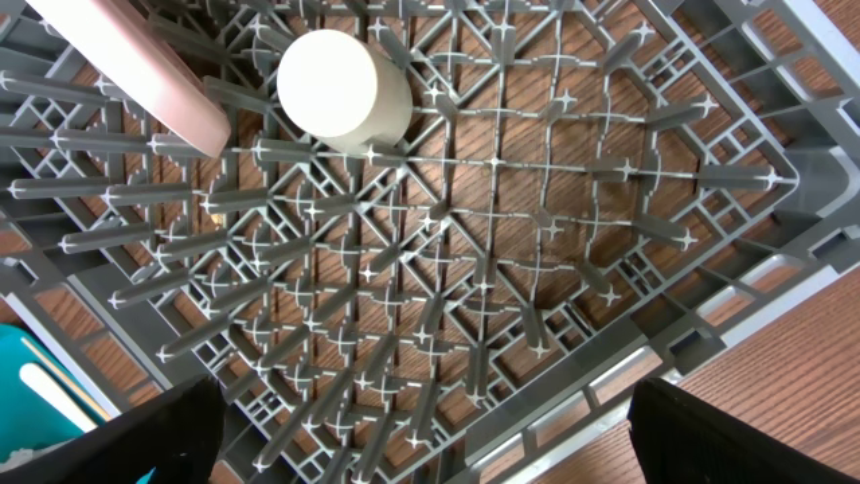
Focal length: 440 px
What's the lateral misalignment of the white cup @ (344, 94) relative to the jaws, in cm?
Left: 4.6 cm

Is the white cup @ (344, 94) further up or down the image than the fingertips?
Up

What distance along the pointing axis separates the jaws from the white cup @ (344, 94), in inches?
7.0 in

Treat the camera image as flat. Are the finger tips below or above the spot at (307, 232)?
Below

